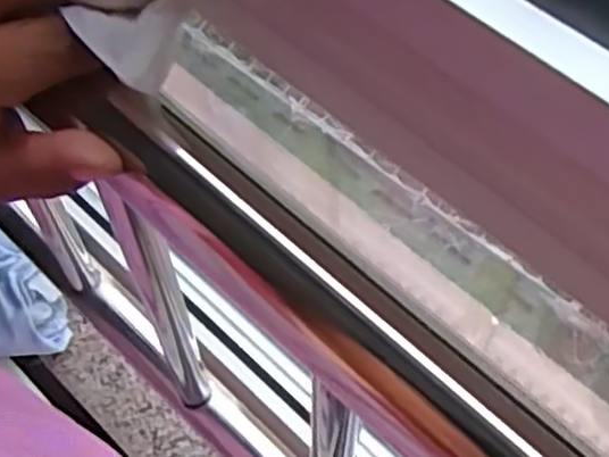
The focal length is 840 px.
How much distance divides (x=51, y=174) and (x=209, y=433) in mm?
369

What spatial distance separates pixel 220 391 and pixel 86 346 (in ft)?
0.66

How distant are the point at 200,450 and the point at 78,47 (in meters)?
0.51

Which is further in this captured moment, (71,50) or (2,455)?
(2,455)

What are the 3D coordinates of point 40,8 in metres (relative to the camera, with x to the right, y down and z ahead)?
(-0.086, -0.071, 0.270)

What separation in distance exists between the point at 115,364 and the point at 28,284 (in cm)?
10.4

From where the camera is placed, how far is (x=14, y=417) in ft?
1.19

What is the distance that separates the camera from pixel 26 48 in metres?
0.27

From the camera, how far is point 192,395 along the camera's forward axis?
603 mm

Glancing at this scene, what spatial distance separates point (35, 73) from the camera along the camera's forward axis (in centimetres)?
26.9

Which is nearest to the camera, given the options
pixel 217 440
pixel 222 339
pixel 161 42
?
pixel 161 42

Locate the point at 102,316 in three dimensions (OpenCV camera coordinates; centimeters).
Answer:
(-15.7, 6.8, 64.7)

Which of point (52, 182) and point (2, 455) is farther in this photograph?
point (2, 455)

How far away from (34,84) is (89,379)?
51.4cm

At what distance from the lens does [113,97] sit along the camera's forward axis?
0.29 meters

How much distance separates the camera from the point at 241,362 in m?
0.71

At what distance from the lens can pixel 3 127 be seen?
0.947 ft

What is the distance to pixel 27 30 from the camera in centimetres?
26.7

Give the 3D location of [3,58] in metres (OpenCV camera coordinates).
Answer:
(-0.096, -0.054, 0.264)

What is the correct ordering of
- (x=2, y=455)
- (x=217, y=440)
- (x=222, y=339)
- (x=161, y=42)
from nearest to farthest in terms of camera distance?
(x=161, y=42)
(x=2, y=455)
(x=217, y=440)
(x=222, y=339)

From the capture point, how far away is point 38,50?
0.27 m

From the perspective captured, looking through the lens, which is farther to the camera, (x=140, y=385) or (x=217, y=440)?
(x=140, y=385)

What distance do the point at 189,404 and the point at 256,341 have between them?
4.56 inches
